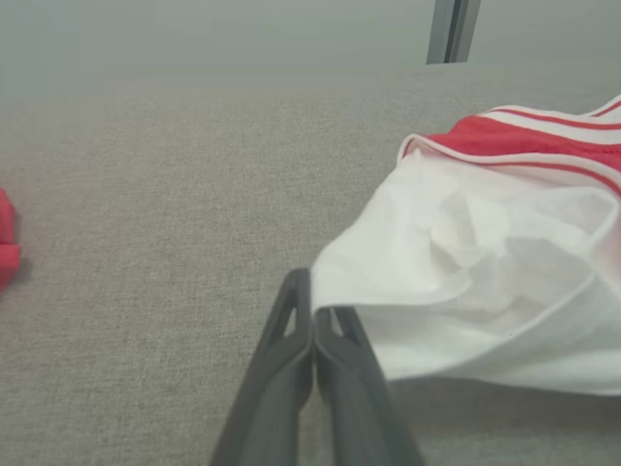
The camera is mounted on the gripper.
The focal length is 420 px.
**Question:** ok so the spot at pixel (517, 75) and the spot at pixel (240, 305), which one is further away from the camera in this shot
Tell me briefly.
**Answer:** The spot at pixel (517, 75) is further.

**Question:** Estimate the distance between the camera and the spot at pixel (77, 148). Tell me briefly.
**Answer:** The camera is 26.5 centimetres from the spot at pixel (77, 148).

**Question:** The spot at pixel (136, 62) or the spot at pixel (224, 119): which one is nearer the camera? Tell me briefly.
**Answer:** The spot at pixel (224, 119) is in front.

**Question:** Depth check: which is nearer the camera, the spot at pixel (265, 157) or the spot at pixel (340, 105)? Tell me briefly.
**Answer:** The spot at pixel (265, 157), I think.

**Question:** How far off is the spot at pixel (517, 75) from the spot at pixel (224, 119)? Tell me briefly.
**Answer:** About 22.6 centimetres.

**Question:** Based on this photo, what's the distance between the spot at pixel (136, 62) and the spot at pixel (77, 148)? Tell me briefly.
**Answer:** I get 45.2 centimetres.

